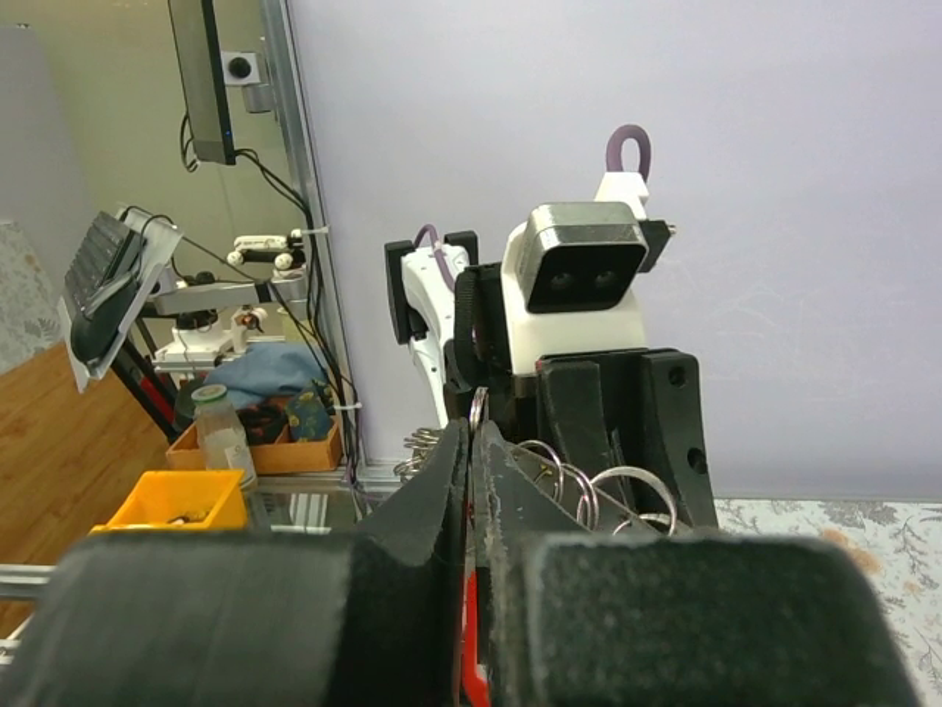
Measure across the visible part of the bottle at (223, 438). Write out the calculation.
True span: about 6.4 cm
Edge pixels: (199, 446), (244, 433)
Span in pixels = sqrt((244 - 199)^2 + (446 - 433)^2) = 47 px
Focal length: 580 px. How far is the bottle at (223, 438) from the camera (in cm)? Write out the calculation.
Depth = focal length * true span / span in pixels = 580 * 6.4 / 47 = 79.0 cm
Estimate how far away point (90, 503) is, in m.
1.970
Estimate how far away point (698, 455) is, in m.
0.218
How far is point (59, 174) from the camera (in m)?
2.251
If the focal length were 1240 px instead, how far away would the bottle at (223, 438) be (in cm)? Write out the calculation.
Depth = focal length * true span / span in pixels = 1240 * 6.4 / 47 = 168.9 cm
